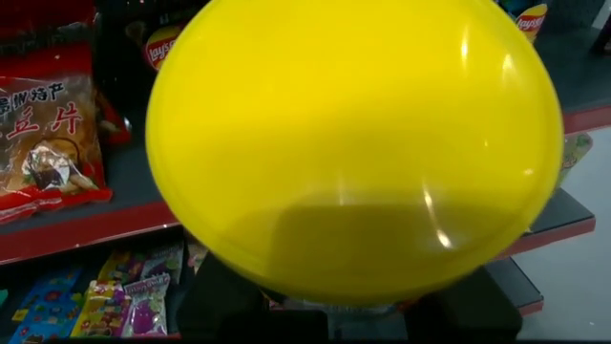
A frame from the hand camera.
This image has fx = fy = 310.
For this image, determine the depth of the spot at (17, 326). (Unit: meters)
I'd say 0.712 m.

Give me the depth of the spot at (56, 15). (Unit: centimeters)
51.4 cm.

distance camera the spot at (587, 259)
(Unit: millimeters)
Approximately 1331 mm.

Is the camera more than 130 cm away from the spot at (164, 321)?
No

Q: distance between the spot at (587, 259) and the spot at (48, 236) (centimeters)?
Somewhere around 183.1 cm.

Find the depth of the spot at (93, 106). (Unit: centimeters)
Roughly 48.9 cm from the viewpoint.

